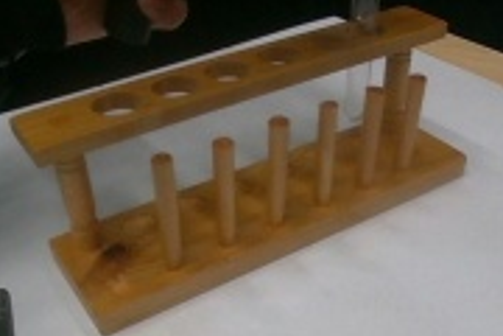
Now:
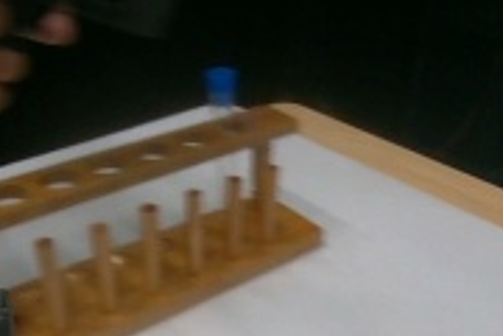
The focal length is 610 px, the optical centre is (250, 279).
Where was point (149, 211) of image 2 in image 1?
[280, 125]
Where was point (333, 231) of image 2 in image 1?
[475, 159]
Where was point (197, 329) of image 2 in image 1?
[324, 266]
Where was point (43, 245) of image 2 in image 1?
[160, 161]
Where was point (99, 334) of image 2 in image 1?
[216, 269]
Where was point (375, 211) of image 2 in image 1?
out of view
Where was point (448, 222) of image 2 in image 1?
out of view
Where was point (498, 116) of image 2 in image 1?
out of view
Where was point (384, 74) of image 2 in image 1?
out of view
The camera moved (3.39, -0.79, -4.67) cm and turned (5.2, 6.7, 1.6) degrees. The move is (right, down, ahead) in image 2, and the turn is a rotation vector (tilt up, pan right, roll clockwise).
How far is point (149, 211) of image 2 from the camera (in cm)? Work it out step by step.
Same point in image 1: (280, 125)
Lens distortion: small
Without the rotation = (280, 125) rotated by (-5.2, -6.7, -1.6) degrees = (205, 183)
Shift in x = 205 − 149 = 56 px
Pixels from centre = 205 − 250 = -45 px
Depth = (focal length × move right − pixels from centre × move ahead) / shift = (610 × 3.39 − (-45) × (-4.67)) / 56 = (2067.9 − 210.15) / 56 = 1857.75 / 56 = 33.2 cm
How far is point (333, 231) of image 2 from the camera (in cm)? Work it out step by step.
Same point in image 1: (475, 159)
Lens distortion: small
Without the rotation = (475, 159) rotated by (-5.2, -6.7, -1.6) degrees = (392, 214)
Shift in x = 392 − 333 = 59 px
Pixels from centre = 392 − 250 = 142 px
Depth = (focal length × move right − pixels from centre × move ahead) / shift = (610 × 3.39 − 142 × (-4.67)) / 59 = (2067.9 − (-663.14)) / 59 = 2731.04 / 59 = 46.3 cm
